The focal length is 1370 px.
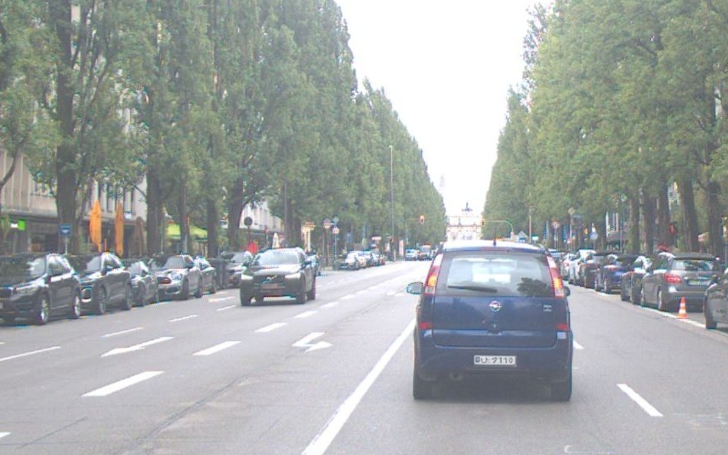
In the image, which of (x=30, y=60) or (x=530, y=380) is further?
(x=30, y=60)

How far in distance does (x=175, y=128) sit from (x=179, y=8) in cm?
617

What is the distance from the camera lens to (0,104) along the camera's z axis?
132 feet

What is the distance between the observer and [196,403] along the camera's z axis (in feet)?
45.5

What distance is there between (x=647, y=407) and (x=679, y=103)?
4142 cm

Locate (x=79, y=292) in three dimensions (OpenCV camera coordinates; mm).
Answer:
(-7270, 1618, 36315)

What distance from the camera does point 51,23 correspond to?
56.5 m

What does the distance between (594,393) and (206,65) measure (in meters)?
59.0

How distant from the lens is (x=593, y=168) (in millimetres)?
73419

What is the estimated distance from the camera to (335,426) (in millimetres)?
11968

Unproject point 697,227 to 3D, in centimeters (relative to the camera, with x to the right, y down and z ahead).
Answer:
(1580, -1, 6395)

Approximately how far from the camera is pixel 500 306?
44.0ft

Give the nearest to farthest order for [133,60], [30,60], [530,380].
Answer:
[530,380] → [30,60] → [133,60]

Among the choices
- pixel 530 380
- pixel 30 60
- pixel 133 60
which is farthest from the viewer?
pixel 133 60

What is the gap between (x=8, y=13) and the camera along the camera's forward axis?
47.4 m

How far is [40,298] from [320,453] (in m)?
23.6

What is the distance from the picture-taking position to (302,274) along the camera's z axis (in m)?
41.9

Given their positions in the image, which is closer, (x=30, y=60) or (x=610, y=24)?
(x=30, y=60)

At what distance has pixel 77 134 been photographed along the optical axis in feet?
184

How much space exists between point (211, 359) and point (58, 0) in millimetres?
39110

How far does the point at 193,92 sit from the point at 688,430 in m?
61.8

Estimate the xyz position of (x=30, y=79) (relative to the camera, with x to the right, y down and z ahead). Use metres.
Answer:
(-11.93, -5.06, 51.14)
